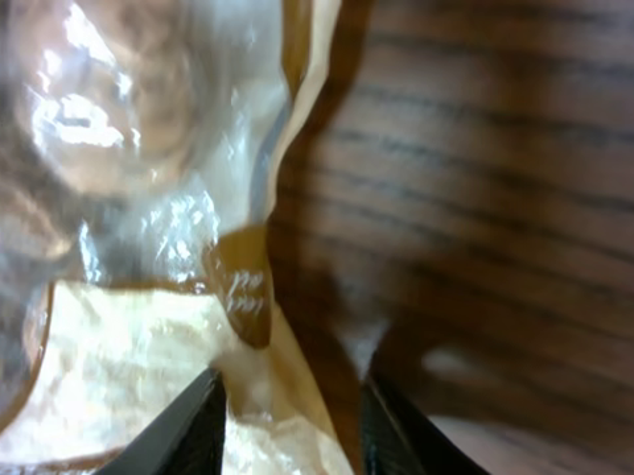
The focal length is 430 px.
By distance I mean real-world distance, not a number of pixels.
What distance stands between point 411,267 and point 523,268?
0.02 m

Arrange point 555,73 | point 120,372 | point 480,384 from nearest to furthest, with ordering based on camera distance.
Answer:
point 555,73 < point 480,384 < point 120,372

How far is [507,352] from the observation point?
0.282 feet

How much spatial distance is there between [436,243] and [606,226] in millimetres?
27

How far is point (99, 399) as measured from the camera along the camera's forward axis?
0.12 m

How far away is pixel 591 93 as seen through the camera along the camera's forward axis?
0.223 ft

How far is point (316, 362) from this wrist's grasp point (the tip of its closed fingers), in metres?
0.01

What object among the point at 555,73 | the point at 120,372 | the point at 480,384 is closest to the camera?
the point at 555,73

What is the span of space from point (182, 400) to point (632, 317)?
0.262 feet

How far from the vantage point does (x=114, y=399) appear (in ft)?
0.38

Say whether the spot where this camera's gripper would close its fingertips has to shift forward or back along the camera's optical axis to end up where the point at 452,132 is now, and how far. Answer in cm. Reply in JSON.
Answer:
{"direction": "back", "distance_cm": 1.9}

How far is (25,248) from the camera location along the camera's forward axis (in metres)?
0.11

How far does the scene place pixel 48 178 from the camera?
0.345 ft

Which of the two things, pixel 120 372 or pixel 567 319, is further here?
pixel 120 372

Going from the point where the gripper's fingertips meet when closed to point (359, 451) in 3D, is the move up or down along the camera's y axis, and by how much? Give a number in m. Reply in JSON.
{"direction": "down", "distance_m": 0.019}

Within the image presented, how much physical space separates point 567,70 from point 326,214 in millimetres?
47

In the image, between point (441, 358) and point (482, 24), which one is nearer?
point (482, 24)

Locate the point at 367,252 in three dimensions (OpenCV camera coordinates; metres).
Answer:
(0.010, 0.003, 0.090)

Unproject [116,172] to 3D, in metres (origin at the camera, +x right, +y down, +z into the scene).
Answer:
(-0.048, -0.016, 0.099)

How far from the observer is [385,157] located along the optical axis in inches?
3.20

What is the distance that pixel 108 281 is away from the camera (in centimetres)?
10.7

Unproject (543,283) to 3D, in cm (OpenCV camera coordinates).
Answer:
(4.1, 0.8, 8.0)

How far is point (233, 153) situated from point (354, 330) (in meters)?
0.05

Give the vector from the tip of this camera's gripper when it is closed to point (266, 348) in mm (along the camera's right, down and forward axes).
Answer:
(-6, -8, 8)

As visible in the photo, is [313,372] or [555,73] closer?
[555,73]

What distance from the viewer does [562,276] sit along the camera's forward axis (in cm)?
7.8
